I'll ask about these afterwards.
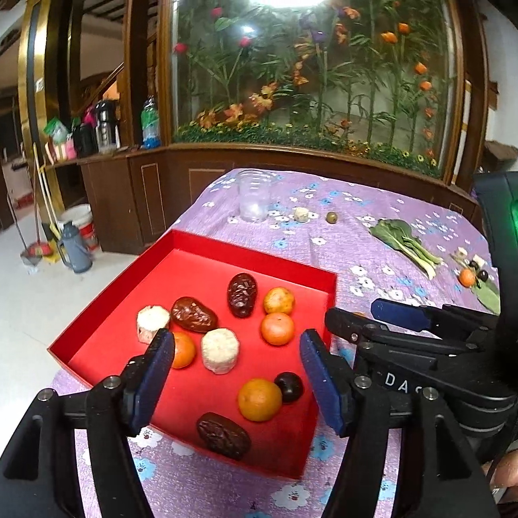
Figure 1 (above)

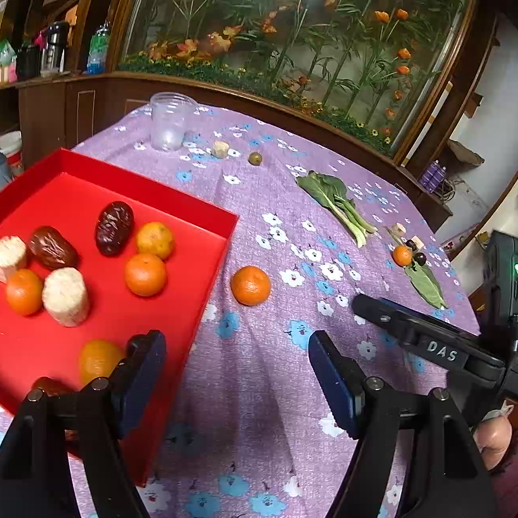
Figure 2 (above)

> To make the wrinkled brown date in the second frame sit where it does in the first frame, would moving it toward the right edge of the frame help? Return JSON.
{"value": "yes"}
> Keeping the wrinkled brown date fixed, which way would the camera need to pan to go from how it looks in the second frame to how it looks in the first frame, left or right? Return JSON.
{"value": "left"}
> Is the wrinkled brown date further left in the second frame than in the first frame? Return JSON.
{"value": "yes"}
